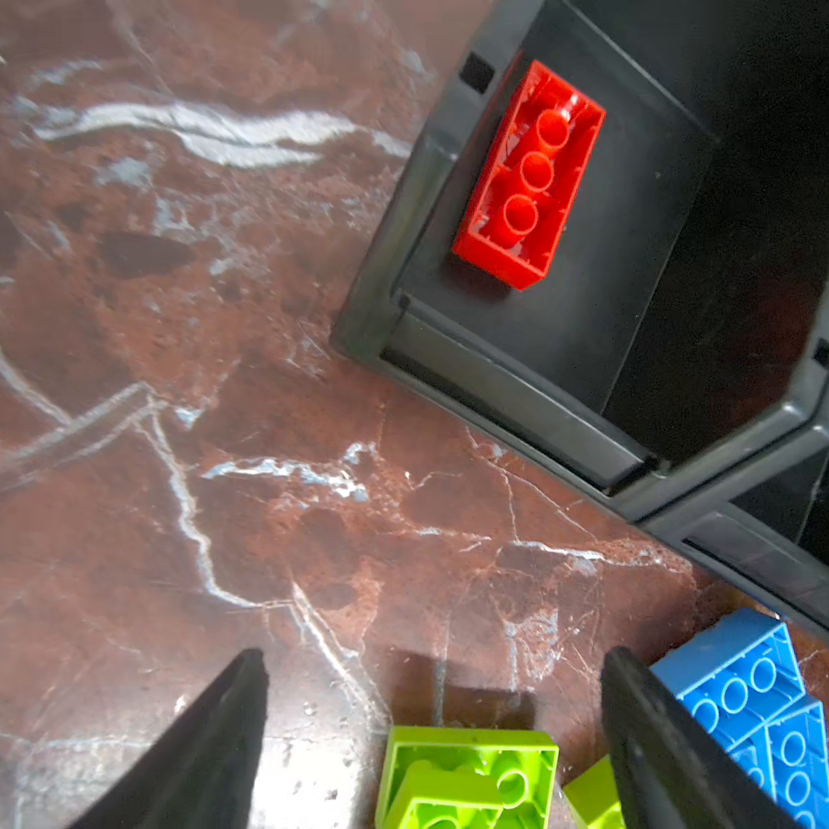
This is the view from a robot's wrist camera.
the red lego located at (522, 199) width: 3 cm
